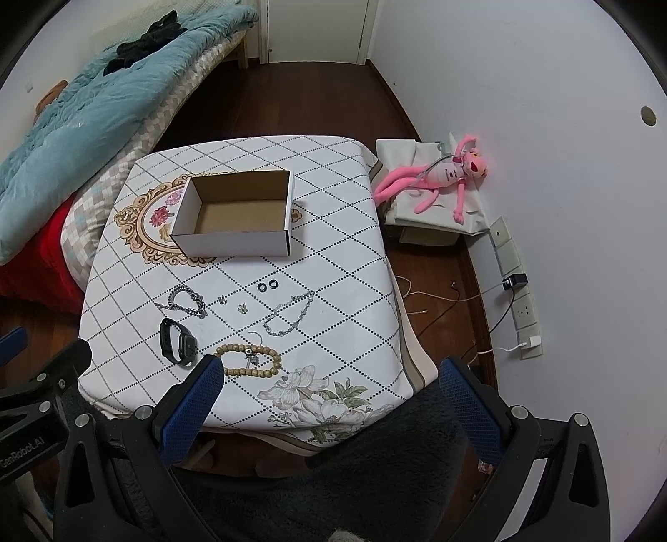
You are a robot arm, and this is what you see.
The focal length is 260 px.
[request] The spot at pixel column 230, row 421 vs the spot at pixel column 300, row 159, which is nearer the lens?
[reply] the spot at pixel column 230, row 421
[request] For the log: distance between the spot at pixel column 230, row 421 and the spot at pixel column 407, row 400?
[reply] 9.9 inches
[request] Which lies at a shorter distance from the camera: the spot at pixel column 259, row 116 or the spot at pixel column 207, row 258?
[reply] the spot at pixel column 207, row 258
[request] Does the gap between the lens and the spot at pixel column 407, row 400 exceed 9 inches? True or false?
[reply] true
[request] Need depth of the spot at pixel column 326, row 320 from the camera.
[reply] 14.1 inches
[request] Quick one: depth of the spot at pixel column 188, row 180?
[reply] 13.8 inches
